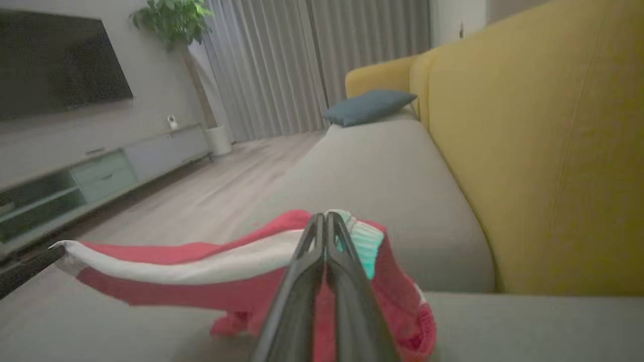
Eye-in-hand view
Operator: Now determine: the sofa at (393, 166) or the spot at (142, 193), which is farther from the camera?
a. the spot at (142, 193)
b. the sofa at (393, 166)
Robot: a
Operator: Range to the spot at (338, 36)?
a. 3.08 meters
b. 5.42 meters
Robot: a
Operator: Say how far the spot at (240, 207) is from the sofa at (393, 166).
a. 2.50 meters
b. 0.54 meters
c. 1.16 meters
d. 0.25 meters
Robot: c
Operator: Estimate the distance that separates the spot at (474, 313) and the spot at (237, 48).
a. 2.74 meters
b. 4.09 meters
Robot: b
Operator: Need depth of the spot at (474, 313) from the camera.
a. 0.42 meters
b. 0.26 meters
Robot: b
Operator: Which one is closer up, the spot at (429, 217) or the spot at (240, 207)?
a. the spot at (240, 207)
b. the spot at (429, 217)
Robot: b
Operator: From where this photo was taken, how far away is the spot at (114, 141)?
a. 10.36 meters
b. 2.28 meters
c. 1.07 meters
d. 4.86 meters
Robot: b
Operator: Range to the spot at (237, 48)?
a. 3.40 meters
b. 1.67 meters
Robot: a
